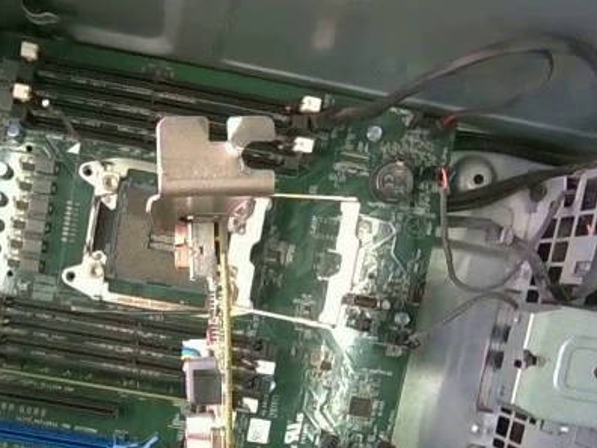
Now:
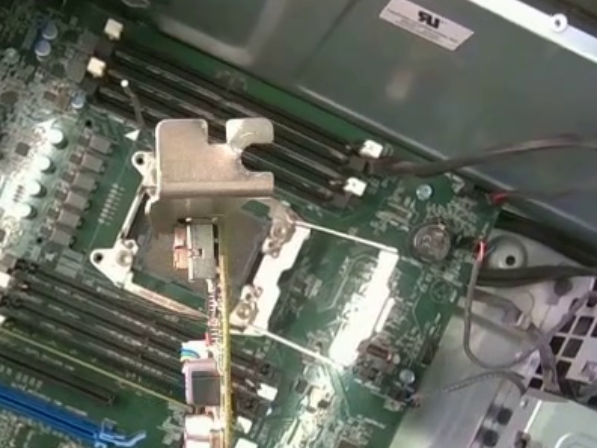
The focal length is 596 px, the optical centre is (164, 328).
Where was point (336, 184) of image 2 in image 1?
[285, 147]
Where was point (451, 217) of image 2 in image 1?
[408, 152]
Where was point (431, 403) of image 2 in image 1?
[431, 340]
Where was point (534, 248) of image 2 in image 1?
[500, 161]
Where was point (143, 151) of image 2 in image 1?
[90, 161]
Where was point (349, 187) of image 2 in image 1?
[297, 147]
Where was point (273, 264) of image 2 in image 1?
[242, 241]
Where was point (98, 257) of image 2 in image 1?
[70, 275]
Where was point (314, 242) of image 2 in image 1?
[277, 209]
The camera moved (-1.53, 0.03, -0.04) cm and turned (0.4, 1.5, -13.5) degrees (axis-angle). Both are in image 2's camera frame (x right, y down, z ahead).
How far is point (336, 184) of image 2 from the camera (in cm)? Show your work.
In image 1: (285, 147)
Lens distortion: small
Corrected for the turn = (285, 147) rotated by (-0.4, -1.5, 13.5) degrees = (307, 184)
Shift in x = 307 - 336 = -29 px
Pixels from centre = 307 - 164 = 143 px
Depth = (focal length * move right - pixels from centre * move ahead) / shift = (596 * (-1.53) - 143 * (-0.04)) / (-29) = (-911.88 - (-5.72)) / (-29) = -906.16 / (-29) = 31.2 cm
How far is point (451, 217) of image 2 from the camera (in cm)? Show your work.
In image 1: (408, 152)
Lens distortion: small
Corrected for the turn = (408, 152) rotated by (-0.4, -1.5, 13.5) degrees = (423, 218)
Shift in x = 423 - 451 = -28 px
Pixels from centre = 423 - 164 = 259 px
Depth = (focal length * move right - pixels from centre * move ahead) / shift = (596 * (-1.53) - 259 * (-0.04)) / (-28) = (-911.88 - (-10.36)) / (-28) = -901.52 / (-28) = 32.2 cm
